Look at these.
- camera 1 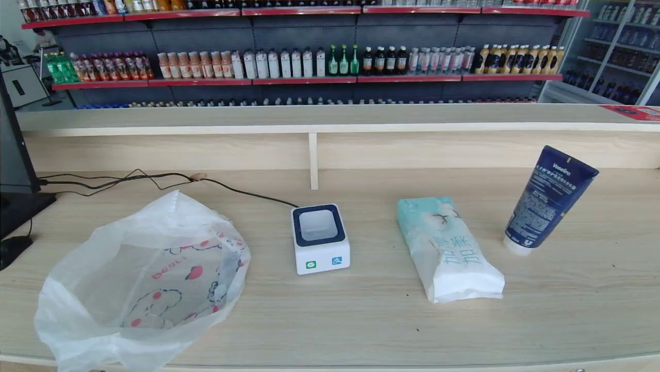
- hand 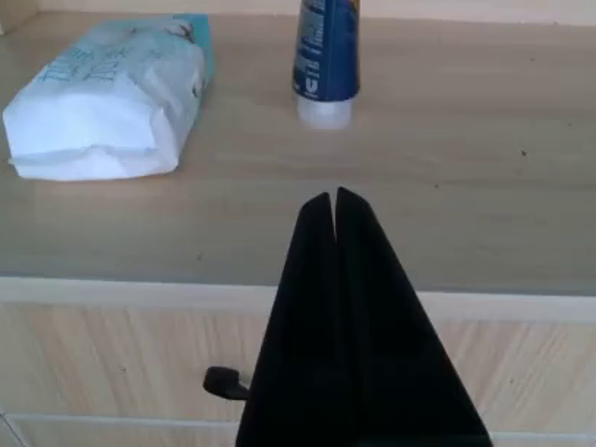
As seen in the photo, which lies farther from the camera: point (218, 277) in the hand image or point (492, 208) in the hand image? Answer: point (492, 208) in the hand image
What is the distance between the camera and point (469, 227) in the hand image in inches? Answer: 12.5 in
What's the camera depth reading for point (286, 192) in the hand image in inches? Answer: 13.4 in
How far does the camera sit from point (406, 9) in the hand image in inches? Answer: 25.8 in
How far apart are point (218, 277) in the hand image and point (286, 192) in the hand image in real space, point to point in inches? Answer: 3.5 in
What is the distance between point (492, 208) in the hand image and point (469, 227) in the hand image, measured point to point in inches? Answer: 1.2 in
